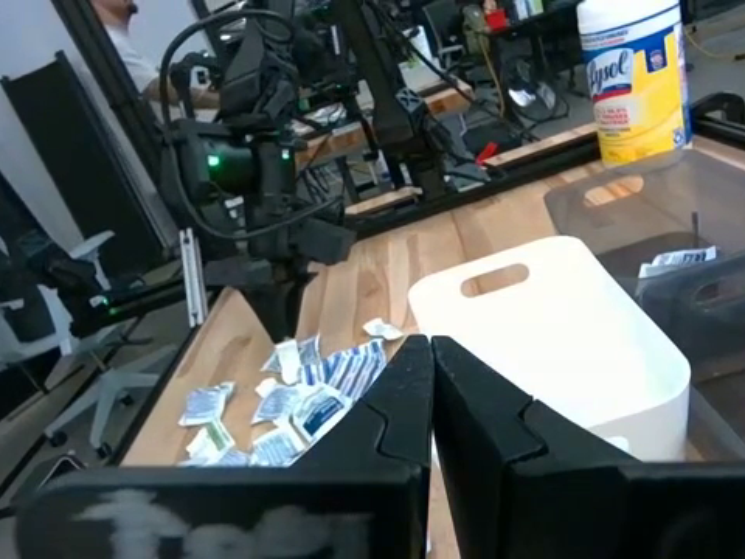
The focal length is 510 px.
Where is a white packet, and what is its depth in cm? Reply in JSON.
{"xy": [323, 406], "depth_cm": 43.3}
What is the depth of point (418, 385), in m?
0.081
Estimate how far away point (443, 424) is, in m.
0.092
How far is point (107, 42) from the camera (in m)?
0.662
